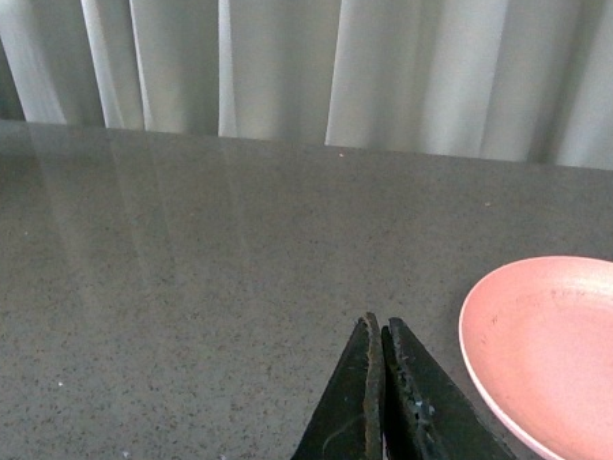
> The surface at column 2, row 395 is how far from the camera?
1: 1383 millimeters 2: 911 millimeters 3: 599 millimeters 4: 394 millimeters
4
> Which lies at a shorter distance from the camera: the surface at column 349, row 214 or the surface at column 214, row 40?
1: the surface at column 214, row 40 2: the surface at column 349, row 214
2
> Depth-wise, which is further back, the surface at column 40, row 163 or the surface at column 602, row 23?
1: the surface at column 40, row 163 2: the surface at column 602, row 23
1
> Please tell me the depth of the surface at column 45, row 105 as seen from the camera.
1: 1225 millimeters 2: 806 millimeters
2
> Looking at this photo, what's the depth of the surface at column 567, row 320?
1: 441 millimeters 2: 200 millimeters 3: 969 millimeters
1
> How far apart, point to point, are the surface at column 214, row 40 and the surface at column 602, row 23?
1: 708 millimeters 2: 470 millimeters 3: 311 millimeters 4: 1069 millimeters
2
